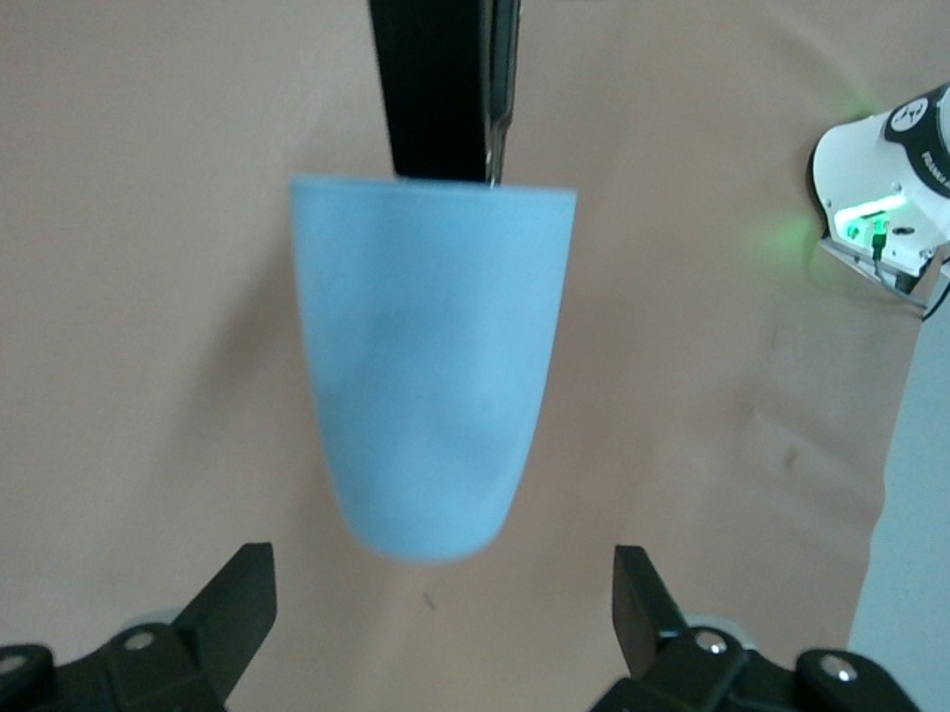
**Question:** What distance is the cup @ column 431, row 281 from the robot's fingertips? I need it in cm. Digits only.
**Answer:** 8.9

